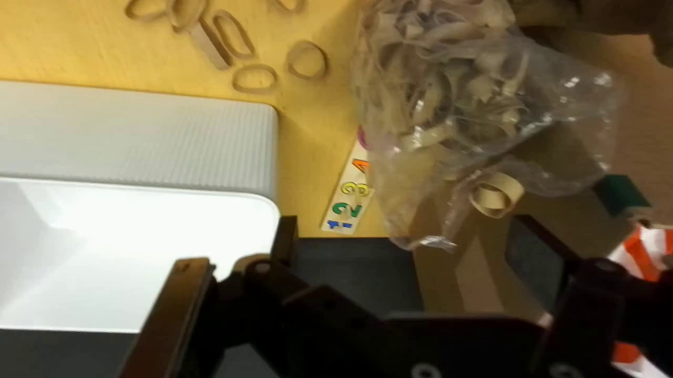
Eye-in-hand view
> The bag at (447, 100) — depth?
8.4 inches
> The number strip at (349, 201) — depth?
22.3 inches
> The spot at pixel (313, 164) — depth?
20.5 inches
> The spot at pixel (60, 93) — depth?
16.4 inches
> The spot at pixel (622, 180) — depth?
9.0 inches
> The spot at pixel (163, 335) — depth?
3.3 inches
